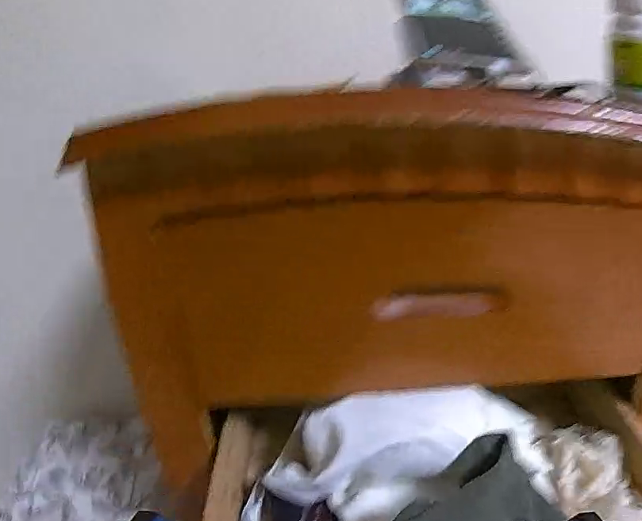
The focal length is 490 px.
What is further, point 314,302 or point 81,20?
point 81,20

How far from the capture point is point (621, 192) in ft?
0.978

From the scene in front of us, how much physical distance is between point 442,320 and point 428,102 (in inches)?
6.14

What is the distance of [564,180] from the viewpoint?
0.298 meters

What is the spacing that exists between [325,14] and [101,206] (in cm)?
44.9

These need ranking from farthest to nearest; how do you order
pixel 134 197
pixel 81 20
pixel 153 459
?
pixel 153 459
pixel 81 20
pixel 134 197

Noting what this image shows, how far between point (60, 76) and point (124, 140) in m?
0.500

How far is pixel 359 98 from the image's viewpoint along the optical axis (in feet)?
0.853

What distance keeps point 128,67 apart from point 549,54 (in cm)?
58.7

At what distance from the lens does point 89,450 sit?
2.356 feet

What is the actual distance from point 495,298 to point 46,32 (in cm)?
71.7

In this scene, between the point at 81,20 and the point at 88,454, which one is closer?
the point at 81,20

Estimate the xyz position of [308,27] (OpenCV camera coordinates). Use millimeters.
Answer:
(-23, -321, 611)

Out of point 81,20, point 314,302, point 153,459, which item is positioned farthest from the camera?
point 153,459

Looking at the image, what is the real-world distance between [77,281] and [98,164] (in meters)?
0.521

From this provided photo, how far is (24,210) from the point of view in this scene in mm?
693

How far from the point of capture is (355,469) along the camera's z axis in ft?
1.056

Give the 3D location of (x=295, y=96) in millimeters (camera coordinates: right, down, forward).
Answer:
(-15, -92, 261)

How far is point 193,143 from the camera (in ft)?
0.948

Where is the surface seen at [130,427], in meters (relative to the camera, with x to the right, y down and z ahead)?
(-0.340, 0.274, 0.772)

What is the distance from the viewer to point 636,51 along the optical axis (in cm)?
28.6

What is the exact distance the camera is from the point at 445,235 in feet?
1.033

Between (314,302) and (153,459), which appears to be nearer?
(314,302)
